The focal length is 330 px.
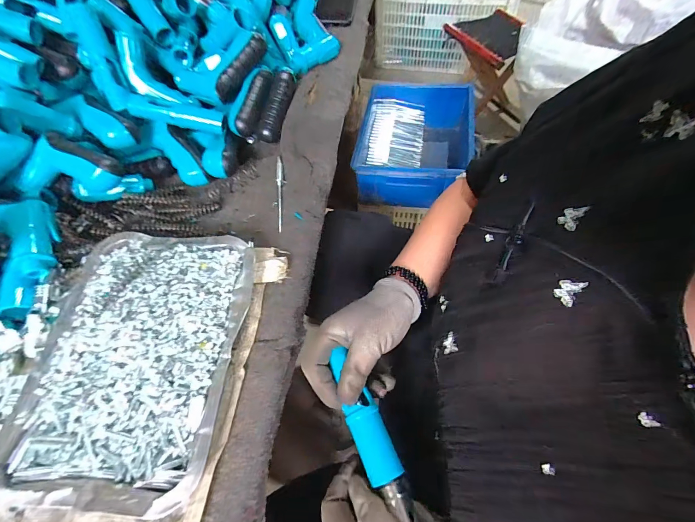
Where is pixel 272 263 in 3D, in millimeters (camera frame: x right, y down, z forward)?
(-86, 3, 379)

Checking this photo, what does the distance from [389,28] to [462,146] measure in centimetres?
102.4

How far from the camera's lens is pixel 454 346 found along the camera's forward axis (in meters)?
0.273

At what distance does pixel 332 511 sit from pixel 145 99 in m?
0.522

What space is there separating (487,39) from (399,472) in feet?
4.664

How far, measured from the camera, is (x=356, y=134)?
32.58 inches

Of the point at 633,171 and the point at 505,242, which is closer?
the point at 633,171

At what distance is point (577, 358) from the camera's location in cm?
21.5

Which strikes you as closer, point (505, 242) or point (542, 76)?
point (505, 242)

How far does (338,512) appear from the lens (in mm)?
273

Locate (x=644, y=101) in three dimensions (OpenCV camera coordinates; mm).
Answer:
(187, -100, 208)

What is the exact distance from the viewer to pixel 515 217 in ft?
0.867

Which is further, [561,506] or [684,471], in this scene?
[561,506]

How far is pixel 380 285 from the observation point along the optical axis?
35.0cm

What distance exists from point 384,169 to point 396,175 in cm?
2.9

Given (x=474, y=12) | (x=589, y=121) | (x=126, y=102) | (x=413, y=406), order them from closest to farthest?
(x=589, y=121) → (x=413, y=406) → (x=126, y=102) → (x=474, y=12)

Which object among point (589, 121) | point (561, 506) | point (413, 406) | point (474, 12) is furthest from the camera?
point (474, 12)

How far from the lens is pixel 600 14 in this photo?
2.523 feet

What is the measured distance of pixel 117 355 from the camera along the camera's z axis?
1.002ft

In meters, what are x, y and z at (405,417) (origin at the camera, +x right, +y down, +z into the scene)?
(0.068, 0.182, 0.386)

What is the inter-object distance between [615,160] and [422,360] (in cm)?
27.9

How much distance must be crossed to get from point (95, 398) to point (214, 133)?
13.62 inches

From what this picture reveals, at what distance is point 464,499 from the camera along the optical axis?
0.759ft
